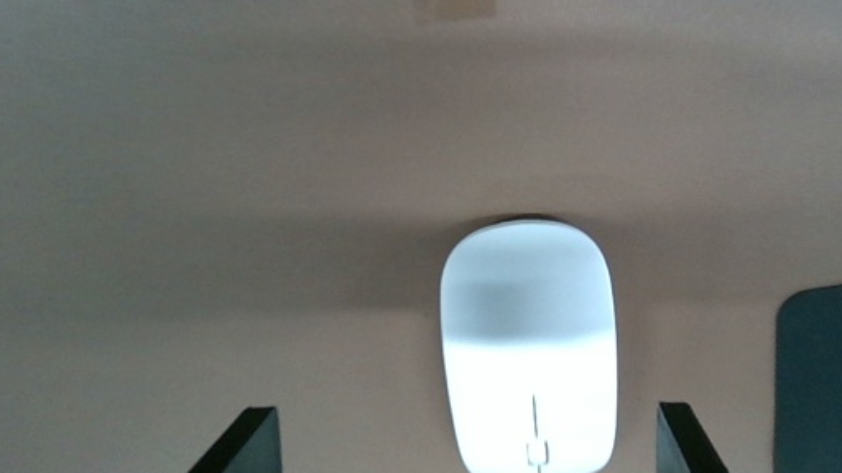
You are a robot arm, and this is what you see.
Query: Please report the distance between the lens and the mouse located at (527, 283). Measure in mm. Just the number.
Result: 211
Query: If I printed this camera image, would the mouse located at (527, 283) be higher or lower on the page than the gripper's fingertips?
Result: higher
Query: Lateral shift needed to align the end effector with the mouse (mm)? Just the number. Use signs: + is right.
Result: 15
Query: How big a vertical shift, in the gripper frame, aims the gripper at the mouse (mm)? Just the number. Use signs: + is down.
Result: -23
